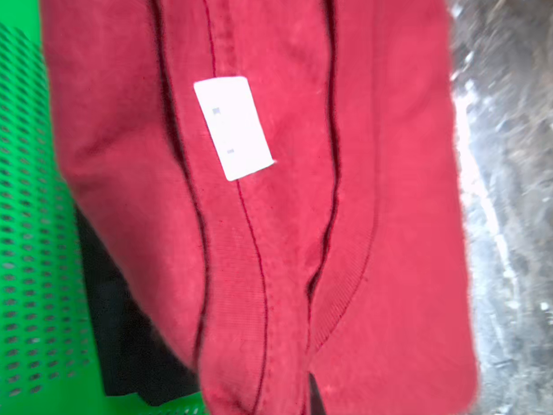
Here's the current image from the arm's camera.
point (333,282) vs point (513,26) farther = point (513,26)
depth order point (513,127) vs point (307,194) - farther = point (513,127)
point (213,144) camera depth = 4 inches
